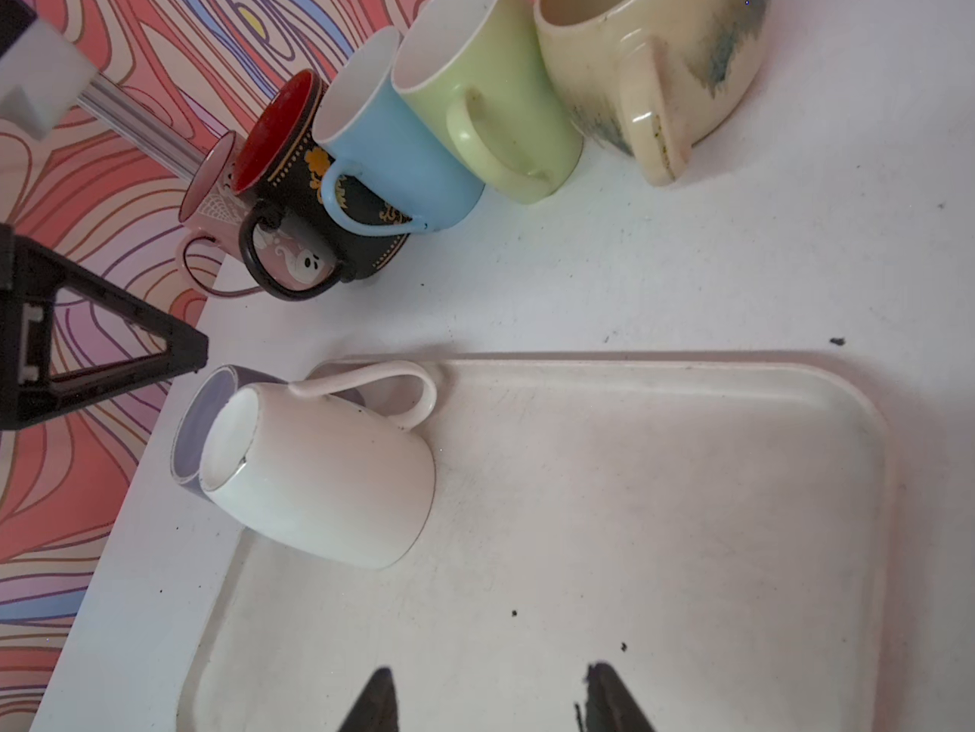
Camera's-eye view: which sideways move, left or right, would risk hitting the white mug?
left
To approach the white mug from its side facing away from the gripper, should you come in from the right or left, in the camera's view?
left
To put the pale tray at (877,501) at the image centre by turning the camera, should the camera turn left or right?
right
